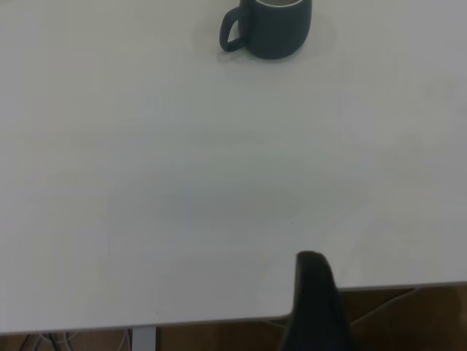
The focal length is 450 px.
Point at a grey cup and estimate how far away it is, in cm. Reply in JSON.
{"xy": [273, 28], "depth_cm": 55.1}
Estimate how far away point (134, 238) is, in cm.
49.5
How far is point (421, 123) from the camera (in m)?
0.557
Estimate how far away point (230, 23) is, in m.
0.559
